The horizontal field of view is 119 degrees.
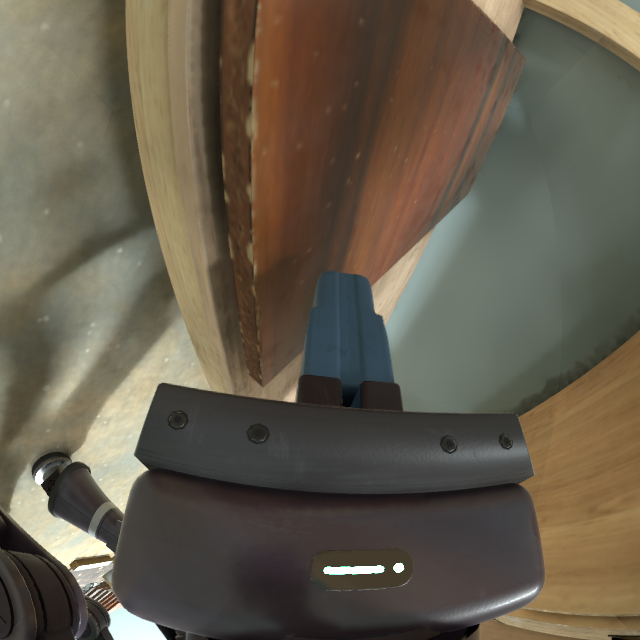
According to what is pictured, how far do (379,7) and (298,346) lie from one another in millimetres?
217

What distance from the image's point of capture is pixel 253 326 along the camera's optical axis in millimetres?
164

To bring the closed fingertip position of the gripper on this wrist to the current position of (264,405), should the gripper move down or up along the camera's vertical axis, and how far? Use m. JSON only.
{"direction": "down", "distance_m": 0.024}

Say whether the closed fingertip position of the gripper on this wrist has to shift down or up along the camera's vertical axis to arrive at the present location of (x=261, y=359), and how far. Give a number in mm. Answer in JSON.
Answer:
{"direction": "down", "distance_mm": 30}

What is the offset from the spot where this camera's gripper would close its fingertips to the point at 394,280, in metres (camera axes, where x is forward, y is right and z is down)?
(0.437, 0.134, -0.070)

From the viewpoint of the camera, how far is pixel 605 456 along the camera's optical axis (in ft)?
0.90

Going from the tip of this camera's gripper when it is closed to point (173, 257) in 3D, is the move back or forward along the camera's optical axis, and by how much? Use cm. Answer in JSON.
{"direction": "forward", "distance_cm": 7.2}

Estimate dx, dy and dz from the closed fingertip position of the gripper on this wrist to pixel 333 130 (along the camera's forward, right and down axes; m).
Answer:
(-0.027, -0.002, -0.069)

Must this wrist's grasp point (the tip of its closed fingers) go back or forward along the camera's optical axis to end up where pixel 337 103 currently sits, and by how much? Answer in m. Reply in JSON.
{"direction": "back", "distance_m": 0.037}

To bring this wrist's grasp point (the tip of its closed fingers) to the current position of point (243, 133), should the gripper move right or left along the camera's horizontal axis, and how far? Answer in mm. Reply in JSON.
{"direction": "left", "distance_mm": 30}

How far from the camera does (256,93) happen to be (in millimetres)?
68

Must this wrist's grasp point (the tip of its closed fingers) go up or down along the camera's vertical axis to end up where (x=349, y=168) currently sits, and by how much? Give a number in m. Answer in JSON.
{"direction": "up", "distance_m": 0.066}

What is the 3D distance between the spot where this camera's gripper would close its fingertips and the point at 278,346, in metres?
0.08

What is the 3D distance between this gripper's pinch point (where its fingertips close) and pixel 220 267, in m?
0.07

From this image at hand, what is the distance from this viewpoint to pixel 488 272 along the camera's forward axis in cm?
61.2

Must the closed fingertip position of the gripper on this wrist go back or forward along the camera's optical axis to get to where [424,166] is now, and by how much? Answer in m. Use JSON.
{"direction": "forward", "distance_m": 0.078}

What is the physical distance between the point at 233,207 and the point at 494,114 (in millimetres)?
385

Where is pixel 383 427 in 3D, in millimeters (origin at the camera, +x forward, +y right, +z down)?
(65, 14, 24)

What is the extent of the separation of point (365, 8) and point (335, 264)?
146mm

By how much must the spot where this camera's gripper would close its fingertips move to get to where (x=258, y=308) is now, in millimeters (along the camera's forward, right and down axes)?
(18, -37, 0)
